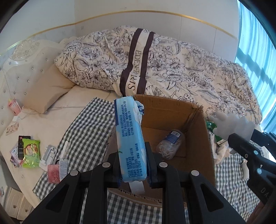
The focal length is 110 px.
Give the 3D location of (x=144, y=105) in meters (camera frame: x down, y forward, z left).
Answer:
(-0.041, 0.343, -0.037)

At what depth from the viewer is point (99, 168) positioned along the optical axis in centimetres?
7.3

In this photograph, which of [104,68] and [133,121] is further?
[104,68]

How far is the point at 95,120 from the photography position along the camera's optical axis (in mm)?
439

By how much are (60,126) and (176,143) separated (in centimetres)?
49.1

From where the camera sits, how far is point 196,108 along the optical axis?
0.289 metres

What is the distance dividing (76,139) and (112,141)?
23.4 centimetres

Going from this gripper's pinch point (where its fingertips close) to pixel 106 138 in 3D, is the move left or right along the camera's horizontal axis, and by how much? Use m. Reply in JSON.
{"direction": "left", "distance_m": 0.102}

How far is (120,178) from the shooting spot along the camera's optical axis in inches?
2.87

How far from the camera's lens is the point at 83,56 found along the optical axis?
524mm

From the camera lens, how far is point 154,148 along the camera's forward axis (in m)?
0.354

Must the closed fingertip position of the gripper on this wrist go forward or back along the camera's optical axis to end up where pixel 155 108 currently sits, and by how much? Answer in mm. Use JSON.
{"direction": "forward", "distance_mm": 211}

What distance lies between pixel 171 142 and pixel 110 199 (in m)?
0.254

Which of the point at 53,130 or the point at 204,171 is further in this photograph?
the point at 53,130

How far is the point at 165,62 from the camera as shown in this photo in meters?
0.583

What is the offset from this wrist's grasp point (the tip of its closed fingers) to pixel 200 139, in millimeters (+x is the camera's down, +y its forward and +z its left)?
(25, 120, -185)

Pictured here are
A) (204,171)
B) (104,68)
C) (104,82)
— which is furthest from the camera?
(104,82)

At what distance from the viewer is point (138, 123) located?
8.6 centimetres

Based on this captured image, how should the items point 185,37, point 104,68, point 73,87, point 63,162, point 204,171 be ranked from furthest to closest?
point 185,37 → point 73,87 → point 104,68 → point 63,162 → point 204,171

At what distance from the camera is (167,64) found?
1.917 ft

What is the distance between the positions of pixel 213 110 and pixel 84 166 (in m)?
0.587

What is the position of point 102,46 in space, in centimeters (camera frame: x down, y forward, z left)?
(-50.5, 60.1, 22.2)

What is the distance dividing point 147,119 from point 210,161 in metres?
0.258

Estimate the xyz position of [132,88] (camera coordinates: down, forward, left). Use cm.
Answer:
(-13.1, 46.7, 0.7)

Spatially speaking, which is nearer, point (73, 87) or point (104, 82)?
point (104, 82)

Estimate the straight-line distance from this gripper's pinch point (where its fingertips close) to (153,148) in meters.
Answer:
0.245

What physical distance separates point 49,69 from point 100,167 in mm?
931
